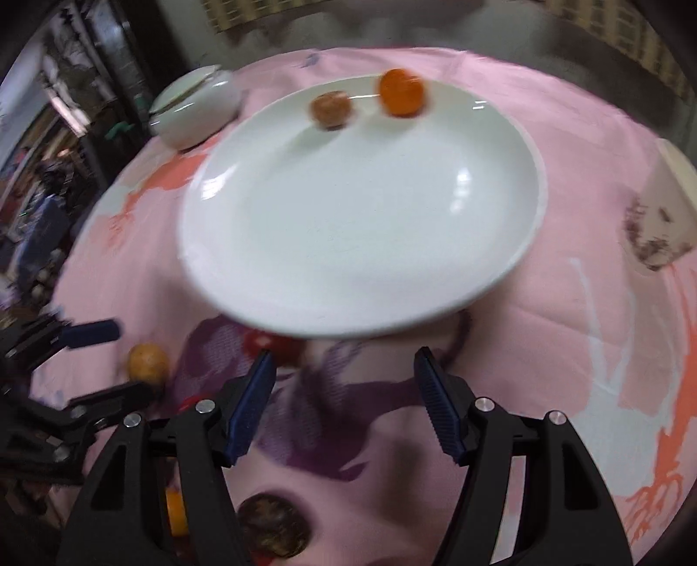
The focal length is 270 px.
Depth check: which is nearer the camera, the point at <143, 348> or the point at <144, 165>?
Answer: the point at <143, 348>
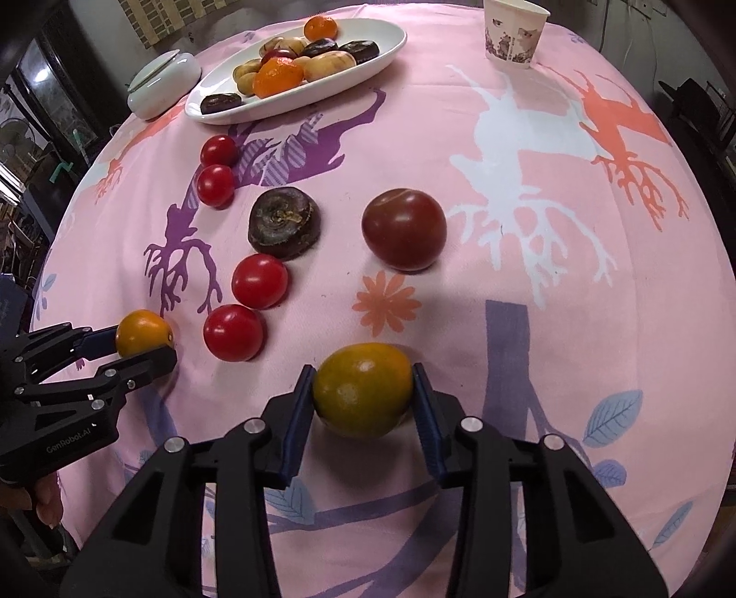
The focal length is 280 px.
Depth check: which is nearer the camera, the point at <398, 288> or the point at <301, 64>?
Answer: the point at <398, 288>
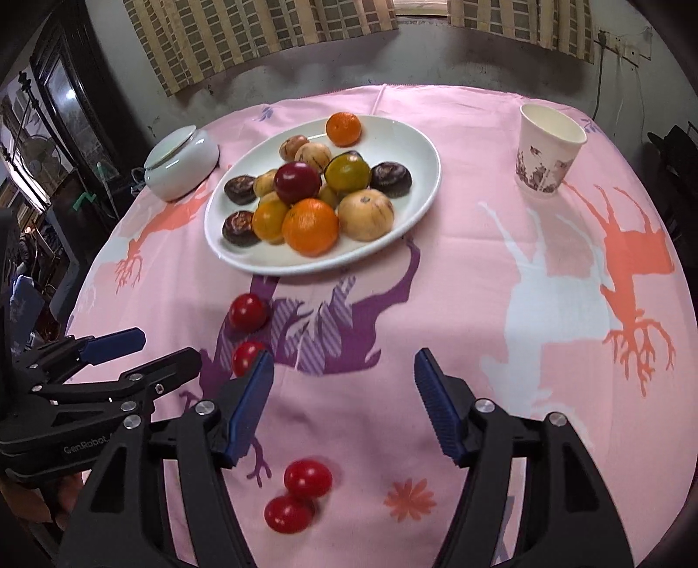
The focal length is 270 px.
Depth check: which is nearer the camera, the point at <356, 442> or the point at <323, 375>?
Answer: the point at <356, 442>
